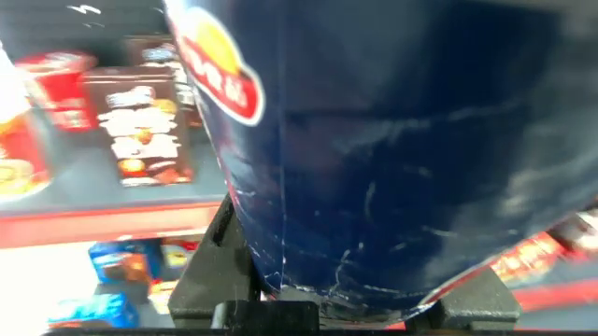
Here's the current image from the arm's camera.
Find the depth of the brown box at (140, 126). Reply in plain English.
34.6 cm from the camera.

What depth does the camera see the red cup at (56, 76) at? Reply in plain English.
Approximately 43.7 cm.

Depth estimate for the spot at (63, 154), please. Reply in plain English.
About 44.6 cm.

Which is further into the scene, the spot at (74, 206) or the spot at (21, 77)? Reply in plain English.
The farther one is the spot at (21, 77).

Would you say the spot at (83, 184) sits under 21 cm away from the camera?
nope

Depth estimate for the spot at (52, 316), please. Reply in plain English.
Around 56.4 cm.

